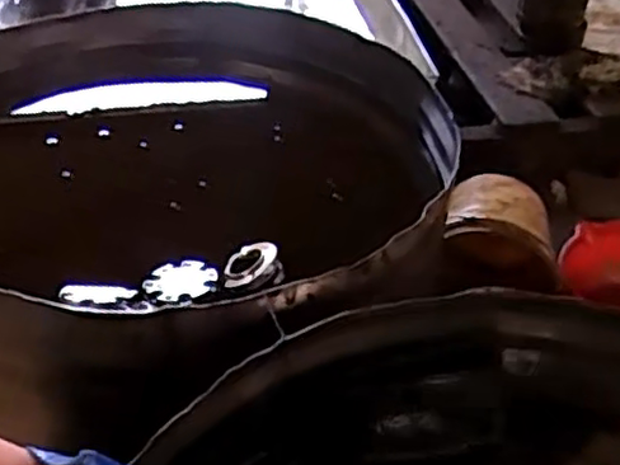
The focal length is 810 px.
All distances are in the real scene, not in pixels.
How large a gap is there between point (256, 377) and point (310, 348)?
39mm

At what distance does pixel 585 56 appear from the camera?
1.117 metres

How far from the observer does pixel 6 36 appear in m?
0.779

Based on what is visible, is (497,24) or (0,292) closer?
(0,292)

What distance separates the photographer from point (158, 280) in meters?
0.614

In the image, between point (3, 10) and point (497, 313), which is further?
point (3, 10)

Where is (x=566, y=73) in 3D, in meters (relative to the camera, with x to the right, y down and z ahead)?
(0.339, -0.212, 1.103)

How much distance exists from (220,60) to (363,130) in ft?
0.565

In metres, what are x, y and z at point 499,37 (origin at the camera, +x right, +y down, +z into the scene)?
(0.279, -0.289, 1.220)

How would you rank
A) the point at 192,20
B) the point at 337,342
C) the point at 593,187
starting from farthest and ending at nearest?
the point at 593,187 → the point at 192,20 → the point at 337,342

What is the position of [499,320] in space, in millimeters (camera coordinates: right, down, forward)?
(124, 58, 540)

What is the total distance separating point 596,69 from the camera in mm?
1111

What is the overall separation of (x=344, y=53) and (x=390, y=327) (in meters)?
0.366

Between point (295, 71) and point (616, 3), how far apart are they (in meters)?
0.830

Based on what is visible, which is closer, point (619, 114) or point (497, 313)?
point (497, 313)

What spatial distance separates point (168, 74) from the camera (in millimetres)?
883

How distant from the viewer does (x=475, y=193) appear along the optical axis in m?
0.856

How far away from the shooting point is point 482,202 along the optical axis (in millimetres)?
842

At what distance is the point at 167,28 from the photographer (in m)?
0.835

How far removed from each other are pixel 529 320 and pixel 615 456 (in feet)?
0.371

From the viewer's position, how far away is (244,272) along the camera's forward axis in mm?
614

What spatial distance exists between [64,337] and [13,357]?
0.053 meters

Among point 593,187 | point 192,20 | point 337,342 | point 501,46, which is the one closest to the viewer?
point 337,342
